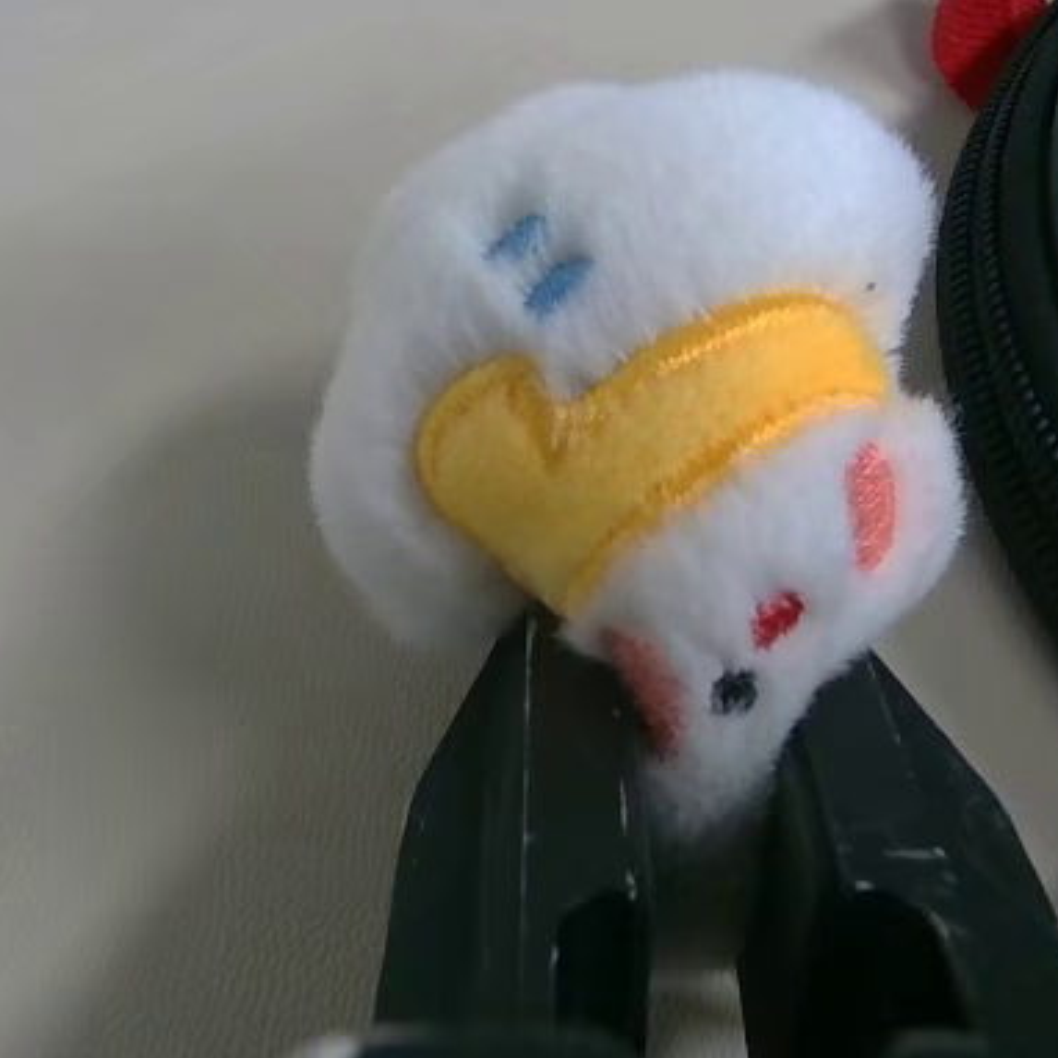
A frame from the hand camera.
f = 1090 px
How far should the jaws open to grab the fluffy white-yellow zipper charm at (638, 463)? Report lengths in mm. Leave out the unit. 45
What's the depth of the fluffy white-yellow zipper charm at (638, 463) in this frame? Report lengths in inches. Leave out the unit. 2.6
